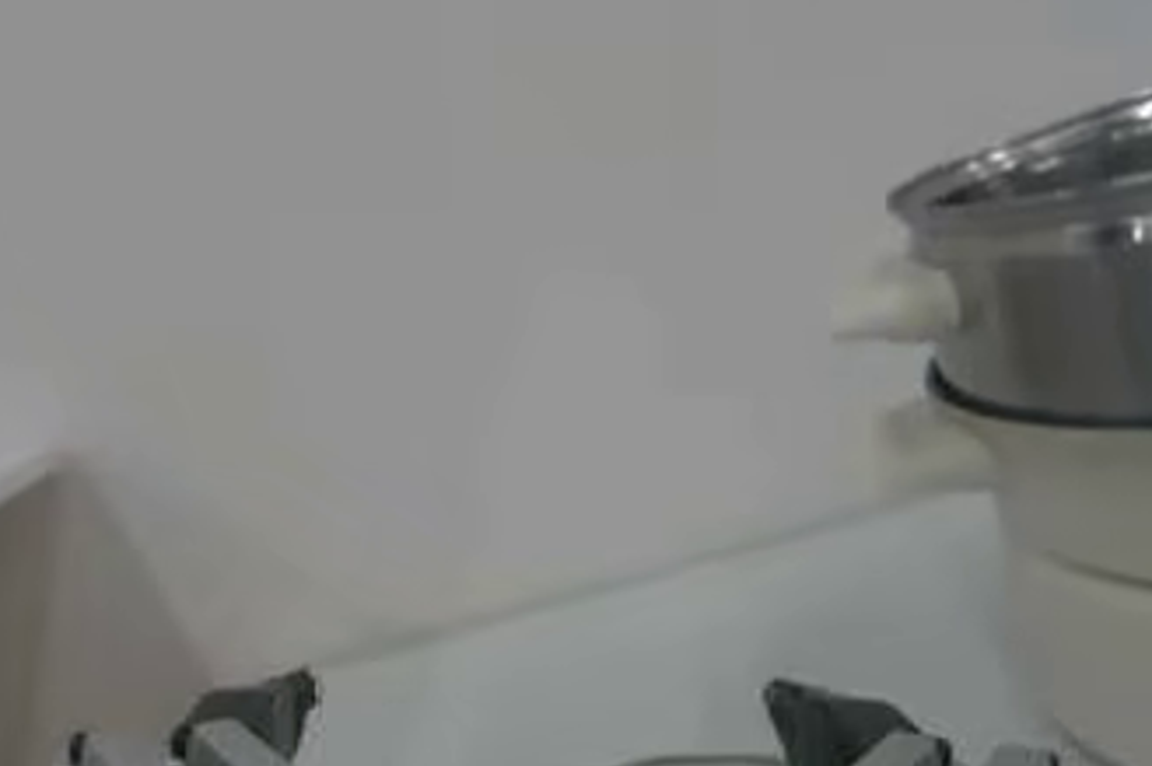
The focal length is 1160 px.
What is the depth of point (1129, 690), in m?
0.39
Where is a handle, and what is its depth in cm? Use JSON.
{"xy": [901, 302], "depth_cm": 41.2}
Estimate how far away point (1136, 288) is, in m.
0.32
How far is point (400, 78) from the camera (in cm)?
71.7
